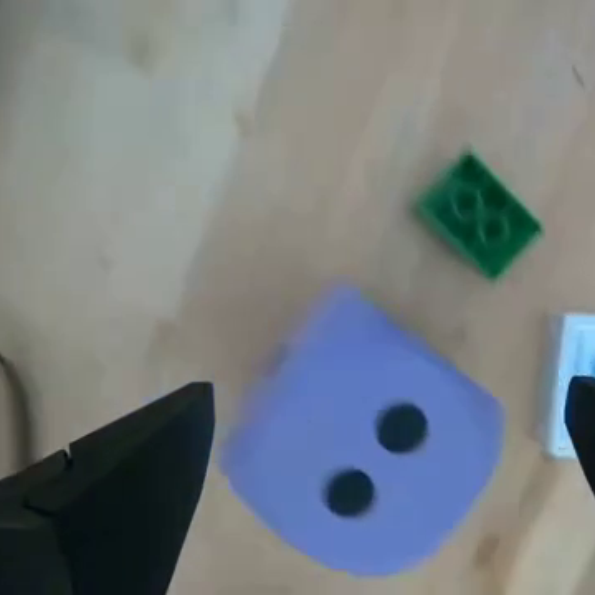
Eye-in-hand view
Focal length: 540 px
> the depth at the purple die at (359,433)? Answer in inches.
6.8
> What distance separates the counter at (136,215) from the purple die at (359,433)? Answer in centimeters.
14.0
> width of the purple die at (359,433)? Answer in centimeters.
8.3
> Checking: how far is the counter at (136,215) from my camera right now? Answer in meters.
0.236
